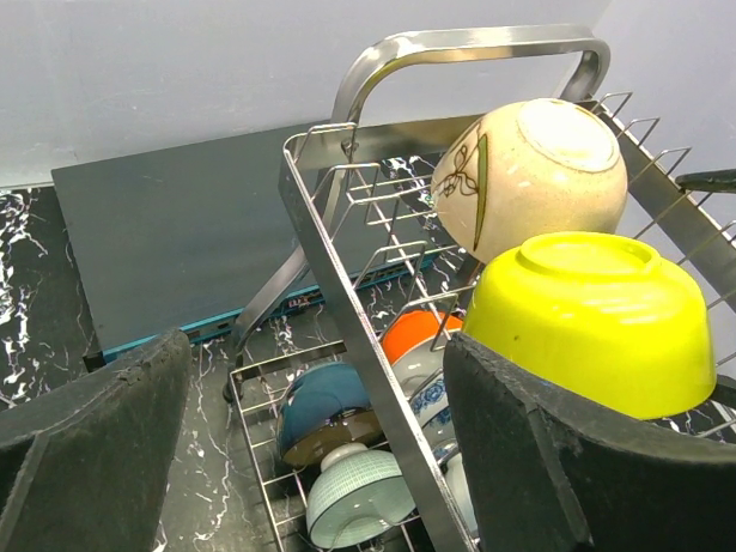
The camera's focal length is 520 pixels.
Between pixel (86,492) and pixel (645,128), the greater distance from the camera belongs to pixel (645,128).
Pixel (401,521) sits 52.5 cm from the camera.
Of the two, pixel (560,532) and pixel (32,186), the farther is pixel (32,186).
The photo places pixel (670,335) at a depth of 21.2 cm.
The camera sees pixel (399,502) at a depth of 48.0 cm.
